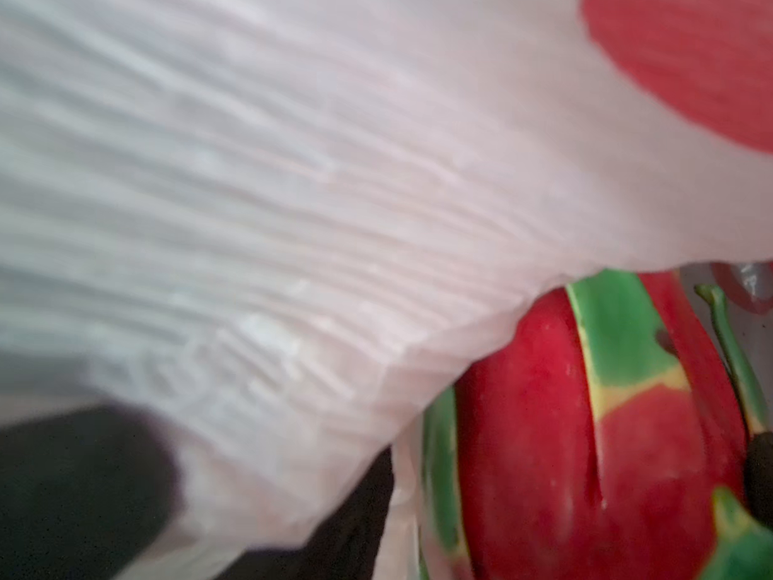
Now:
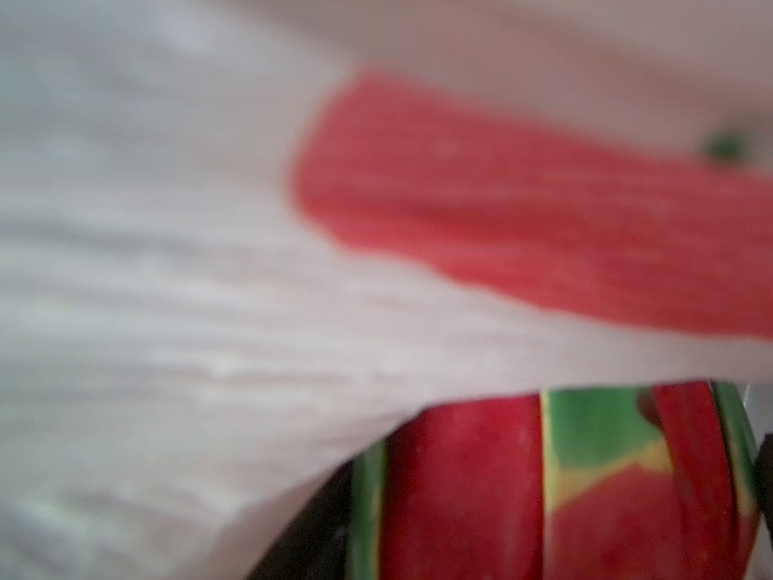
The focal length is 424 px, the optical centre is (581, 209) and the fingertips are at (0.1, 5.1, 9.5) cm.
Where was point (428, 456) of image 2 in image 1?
[491, 398]
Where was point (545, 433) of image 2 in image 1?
[587, 361]
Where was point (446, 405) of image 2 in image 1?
[500, 357]
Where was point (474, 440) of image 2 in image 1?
[528, 379]
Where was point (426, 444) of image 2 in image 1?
[488, 390]
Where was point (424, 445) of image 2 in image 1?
[486, 391]
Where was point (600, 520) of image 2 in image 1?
[638, 427]
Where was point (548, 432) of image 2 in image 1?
[589, 359]
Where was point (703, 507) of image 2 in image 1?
[718, 422]
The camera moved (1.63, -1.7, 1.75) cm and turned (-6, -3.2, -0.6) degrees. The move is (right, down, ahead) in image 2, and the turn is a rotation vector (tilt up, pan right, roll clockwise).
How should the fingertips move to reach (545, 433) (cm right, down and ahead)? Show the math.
Same point in image 1: (587, 361)
Lens distortion: small
Without the rotation = (587, 361) rotated by (6, 3.2, 0.6) degrees = (609, 313)
Shift in y = 313 - 433 = -120 px
Pixels from centre = 313 - 209 = 104 px
Depth = (focal length * move down - pixels from centre * move ahead) / shift = (424 * (-1.7) - 104 * 1.75) / (-120) = (-720.8 - 182) / (-120) = -902.8 / (-120) = 7.5 cm
Right of the camera ~ -0.6 cm
Down from the camera ~ 3.7 cm
Offset = (right, down, depth) - fingertips = (-0.6, 3.7, 7.5) - (0.1, 5.1, 9.5) = (-0.7, -1.4, -2.0) cm
Would closing now pinch that exact spot? no
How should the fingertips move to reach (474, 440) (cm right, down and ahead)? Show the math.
Same point in image 1: (528, 379)
Lens distortion: small
Without the rotation = (528, 379) rotated by (6, 3.2, 0.6) degrees = (552, 328)
Shift in y = 328 - 440 = -112 px
Pixels from centre = 328 - 209 = 119 px
Depth = (focal length * move down - pixels from centre * move ahead) / shift = (424 * (-1.7) - 119 * 1.75) / (-112) = (-720.8 - 208.25) / (-112) = -929.05 / (-112) = 8.3 cm
Right of the camera ~ -2.1 cm
Down from the camera ~ 4.2 cm
Offset = (right, down, depth) - fingertips = (-2.1, 4.2, 8.3) - (0.1, 5.1, 9.5) = (-2.2, -0.9, -1.2) cm
Would closing now pinch that exact spot? maybe
